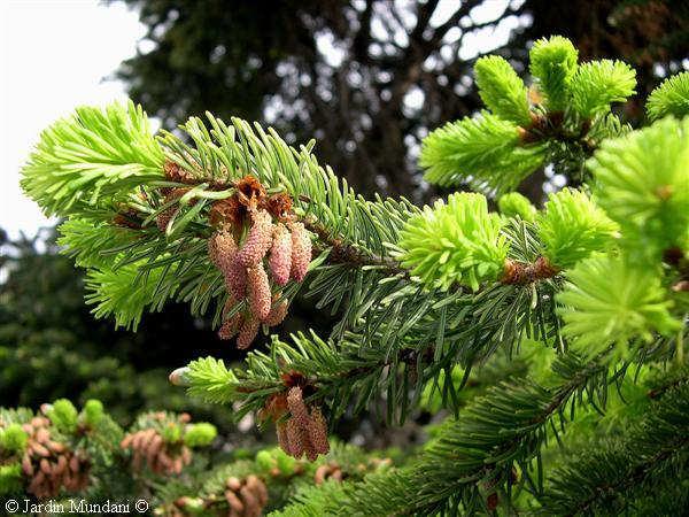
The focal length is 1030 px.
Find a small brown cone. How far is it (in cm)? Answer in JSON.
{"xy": [280, 255], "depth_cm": 29.6}
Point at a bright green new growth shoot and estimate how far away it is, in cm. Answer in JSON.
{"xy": [613, 306], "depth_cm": 25.0}
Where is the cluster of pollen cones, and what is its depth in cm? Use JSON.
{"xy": [256, 256], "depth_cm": 29.3}
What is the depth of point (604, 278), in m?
0.255
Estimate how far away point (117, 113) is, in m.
0.310
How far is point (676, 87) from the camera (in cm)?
37.9
